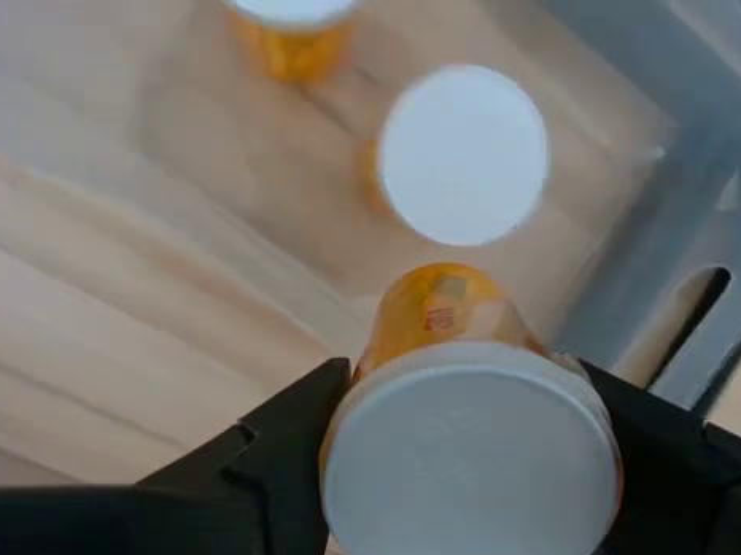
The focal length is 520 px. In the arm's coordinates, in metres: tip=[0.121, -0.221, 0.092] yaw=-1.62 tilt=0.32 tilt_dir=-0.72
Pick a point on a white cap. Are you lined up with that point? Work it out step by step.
White cap: pixel (466, 461)
Where the gripper would land: (462, 375)
Error right in the image ≈ -0.011 m
Error up in the image ≈ -0.002 m
Image right, in the arm's axes = (cos(yaw), sin(yaw)) = (cos(-1.62), sin(-1.62)) = (-0.049, -0.999)
Image up, in the arm's axes = (-sin(yaw), cos(yaw)) = (0.999, -0.049)
Move = error right × image right + error up × image up = -0.011 × (-0.049, -0.999) + (-0.002) × (0.999, -0.049) = (-0.001, 0.011) m
Goal = tip + move = (0.121, -0.221) + (-0.001, 0.011) = (0.120, -0.210) m
Length of the move = √((-0.001)² + 0.011²) = 0.011 m
Lined up (within 0.02 m)? 0.011 < 0.02, so yes
